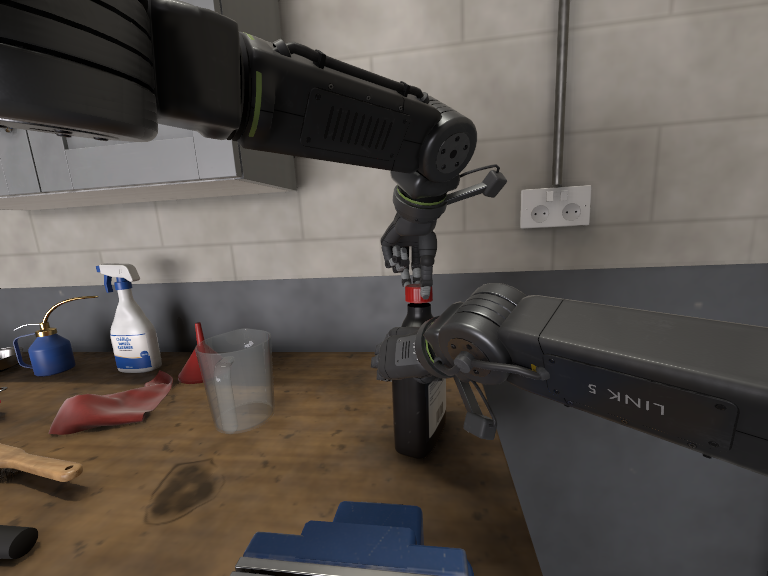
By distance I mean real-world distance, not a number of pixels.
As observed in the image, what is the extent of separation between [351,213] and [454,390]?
0.47 m

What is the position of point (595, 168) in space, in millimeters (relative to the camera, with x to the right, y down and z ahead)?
(461, -261, 727)

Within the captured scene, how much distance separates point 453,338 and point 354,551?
16.1cm

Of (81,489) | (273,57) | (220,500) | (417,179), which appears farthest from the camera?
(81,489)

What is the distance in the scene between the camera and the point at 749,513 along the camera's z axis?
825 millimetres

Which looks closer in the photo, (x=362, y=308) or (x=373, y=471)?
(x=373, y=471)

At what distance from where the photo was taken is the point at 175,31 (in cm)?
17.3

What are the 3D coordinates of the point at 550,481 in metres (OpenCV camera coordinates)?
(0.440, 0.512, 0.882)

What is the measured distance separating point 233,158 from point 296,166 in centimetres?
26.5

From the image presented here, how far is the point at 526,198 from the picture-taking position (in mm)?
746

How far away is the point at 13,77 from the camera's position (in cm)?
12.3

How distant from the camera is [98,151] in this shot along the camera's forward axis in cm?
59.6

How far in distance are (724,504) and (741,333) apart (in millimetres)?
1055

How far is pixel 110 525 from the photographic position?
1.278ft

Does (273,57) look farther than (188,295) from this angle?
No

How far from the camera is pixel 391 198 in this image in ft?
2.62

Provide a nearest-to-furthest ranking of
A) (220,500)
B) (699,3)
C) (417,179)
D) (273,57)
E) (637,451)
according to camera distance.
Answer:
(273,57) → (417,179) → (220,500) → (699,3) → (637,451)

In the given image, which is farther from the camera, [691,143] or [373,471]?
[691,143]

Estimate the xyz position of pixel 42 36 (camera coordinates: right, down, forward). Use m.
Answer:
(-0.129, -0.095, 0.125)

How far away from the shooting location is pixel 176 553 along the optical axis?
351mm

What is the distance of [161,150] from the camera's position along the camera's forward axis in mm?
580

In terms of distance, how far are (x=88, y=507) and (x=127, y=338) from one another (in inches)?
19.01

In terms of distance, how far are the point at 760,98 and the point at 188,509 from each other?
120.7 cm
